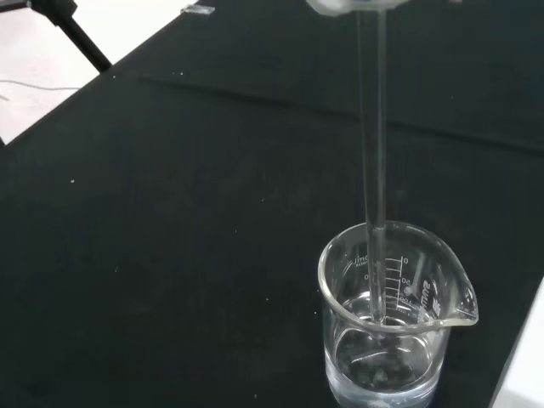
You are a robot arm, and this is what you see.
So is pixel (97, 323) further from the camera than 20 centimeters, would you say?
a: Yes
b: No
a: Yes
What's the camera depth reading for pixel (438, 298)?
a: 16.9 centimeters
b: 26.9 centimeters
b: 26.9 centimeters
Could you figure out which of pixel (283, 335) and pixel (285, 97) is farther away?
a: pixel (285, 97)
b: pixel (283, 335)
a: pixel (285, 97)
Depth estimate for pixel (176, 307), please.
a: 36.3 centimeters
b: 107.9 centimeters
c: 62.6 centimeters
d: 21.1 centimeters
a: 36.3 centimeters
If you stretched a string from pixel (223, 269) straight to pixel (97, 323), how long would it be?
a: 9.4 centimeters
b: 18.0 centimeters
a: 9.4 centimeters
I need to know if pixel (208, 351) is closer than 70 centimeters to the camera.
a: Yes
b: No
a: Yes
